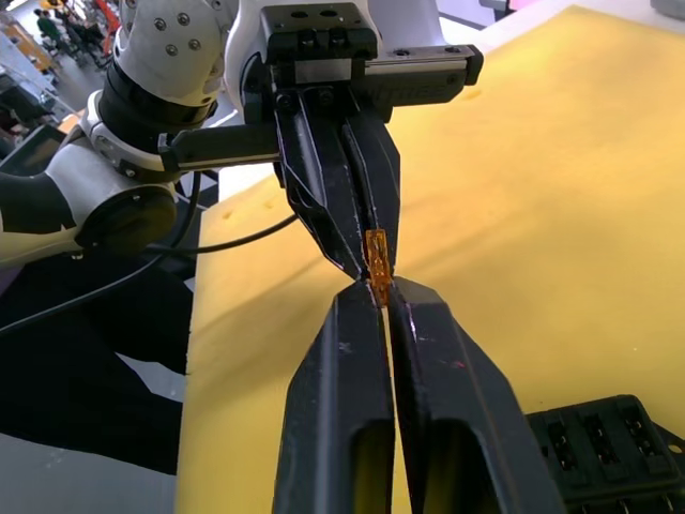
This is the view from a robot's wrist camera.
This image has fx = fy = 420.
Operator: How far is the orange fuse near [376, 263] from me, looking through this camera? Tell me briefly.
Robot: Estimated at 96 mm.
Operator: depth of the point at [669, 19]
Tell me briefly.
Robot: It's about 393 mm away.
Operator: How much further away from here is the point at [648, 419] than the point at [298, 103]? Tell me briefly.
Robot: by 24 mm
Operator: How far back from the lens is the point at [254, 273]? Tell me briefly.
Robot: It's 392 mm away.
